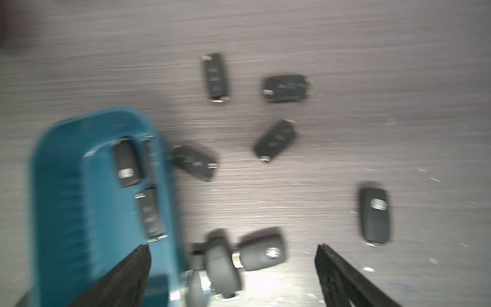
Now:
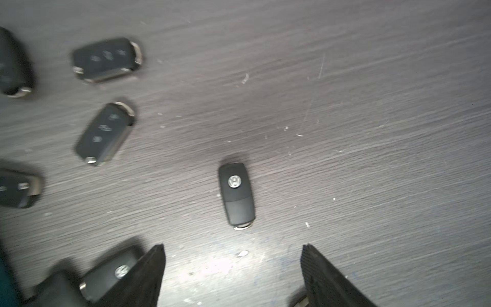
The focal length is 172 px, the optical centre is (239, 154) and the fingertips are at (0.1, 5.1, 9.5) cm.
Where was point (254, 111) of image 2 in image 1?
[394, 150]
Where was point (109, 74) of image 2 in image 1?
[286, 98]
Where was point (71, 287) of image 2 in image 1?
[227, 253]
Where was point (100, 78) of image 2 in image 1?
[278, 100]
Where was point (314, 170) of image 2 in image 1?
[445, 213]
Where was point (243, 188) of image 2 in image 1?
[383, 211]
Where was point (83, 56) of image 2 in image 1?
[273, 83]
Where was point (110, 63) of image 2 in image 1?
[291, 91]
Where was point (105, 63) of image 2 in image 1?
[287, 91]
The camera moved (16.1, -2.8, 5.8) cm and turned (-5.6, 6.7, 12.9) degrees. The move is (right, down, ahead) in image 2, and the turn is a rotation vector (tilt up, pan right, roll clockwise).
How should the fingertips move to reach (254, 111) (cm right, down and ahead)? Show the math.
In image 1: (394, 150)
Lens distortion: small
Without the rotation = (394, 150) rotated by (5.6, -6.7, -12.9) degrees = (357, 104)
Disparity in x = 357 - 254 = 103 px
Pixels from centre = 357 - 239 = 118 px
Depth = (focal length * move right - pixels from centre * move ahead) / disparity = (172 * 16.1 - 118 * 5.8) / 103 = (2769.2 - 684.4) / 103 = 2084.8 / 103 = 20.2 cm
Right of the camera ~ 1.8 cm
Down from the camera ~ -4.7 cm
Offset = (right, down, depth) - fingertips = (1.8, -4.7, 20.2) - (0.1, 5.1, 9.5) = (1.7, -9.8, 10.7) cm
Between the fingers? no
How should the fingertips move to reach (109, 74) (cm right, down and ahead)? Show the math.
In image 1: (286, 98)
Lens distortion: small
Without the rotation = (286, 98) rotated by (5.6, -6.7, -12.9) degrees = (251, 73)
Disparity in x = 251 - 109 = 142 px
Pixels from centre = 251 - 239 = 12 px
Depth = (focal length * move right - pixels from centre * move ahead) / disparity = (172 * 16.1 - 12 * 5.8) / 142 = (2769.2 - 69.6) / 142 = 2699.6 / 142 = 19.0 cm
Right of the camera ~ -14.4 cm
Down from the camera ~ -8.2 cm
Offset = (right, down, depth) - fingertips = (-14.4, -8.2, 19.0) - (0.1, 5.1, 9.5) = (-14.5, -13.3, 9.5) cm
Between the fingers? no
